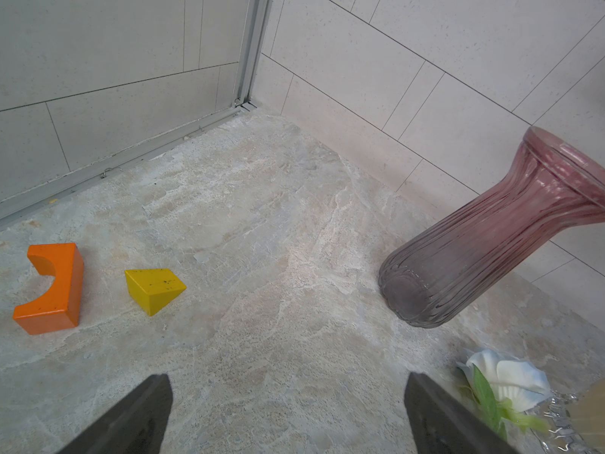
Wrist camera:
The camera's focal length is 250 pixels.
Along the camera's viewing axis, the spot at (544, 60) is 379 mm out.
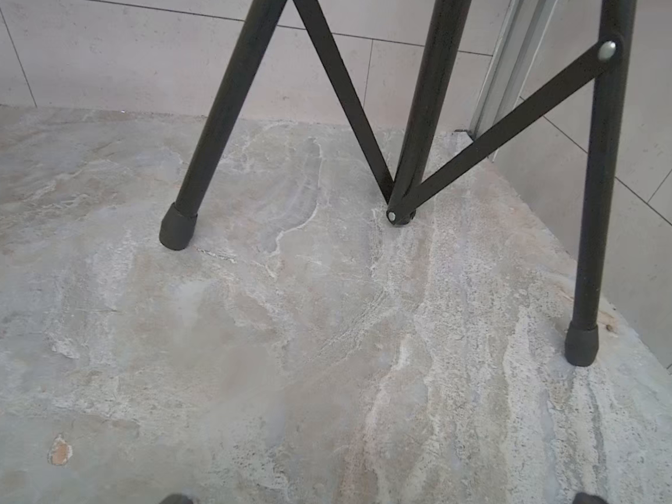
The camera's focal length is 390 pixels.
Along the camera's viewing axis, the spot at (454, 433) is 191 mm out.
